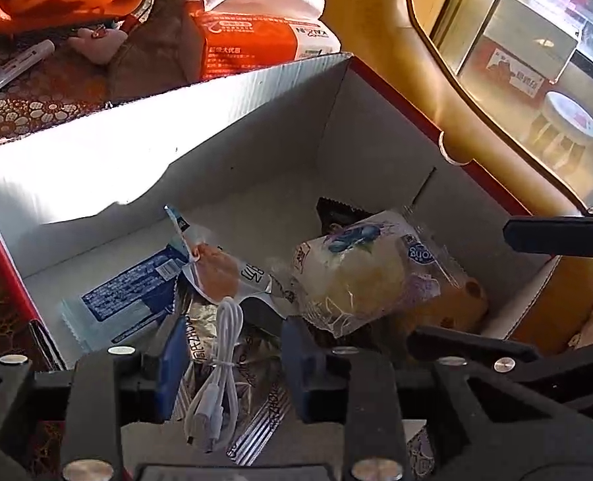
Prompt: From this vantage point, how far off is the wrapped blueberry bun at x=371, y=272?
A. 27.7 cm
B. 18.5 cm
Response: A

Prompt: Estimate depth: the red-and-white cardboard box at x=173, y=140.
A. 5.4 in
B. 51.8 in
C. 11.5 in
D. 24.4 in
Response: C

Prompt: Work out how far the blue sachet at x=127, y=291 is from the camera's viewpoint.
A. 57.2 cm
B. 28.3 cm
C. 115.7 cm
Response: B

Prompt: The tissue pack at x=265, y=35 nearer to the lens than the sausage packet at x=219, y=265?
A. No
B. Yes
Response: A

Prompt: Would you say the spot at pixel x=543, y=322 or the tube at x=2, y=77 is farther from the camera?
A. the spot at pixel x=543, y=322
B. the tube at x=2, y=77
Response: A

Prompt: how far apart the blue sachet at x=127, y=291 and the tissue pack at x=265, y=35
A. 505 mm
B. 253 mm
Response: B

